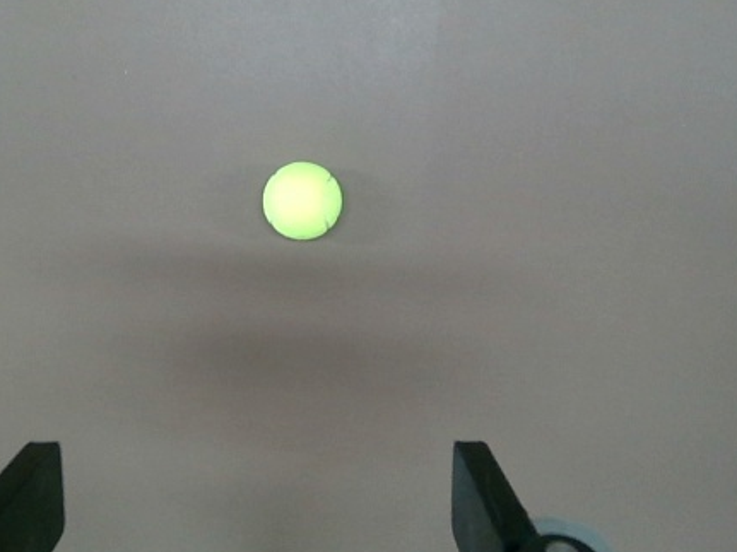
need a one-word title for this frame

Ball

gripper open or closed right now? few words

Open, jaws apart

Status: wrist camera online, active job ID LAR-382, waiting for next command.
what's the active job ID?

The active job ID is LAR-382.

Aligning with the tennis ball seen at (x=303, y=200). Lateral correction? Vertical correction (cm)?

Adjust 1.2 cm to the right and 3.0 cm up.

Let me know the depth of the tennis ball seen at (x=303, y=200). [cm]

54.1 cm from the camera.

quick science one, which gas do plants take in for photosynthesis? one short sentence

Plants take in carbon dioxide for photosynthesis.

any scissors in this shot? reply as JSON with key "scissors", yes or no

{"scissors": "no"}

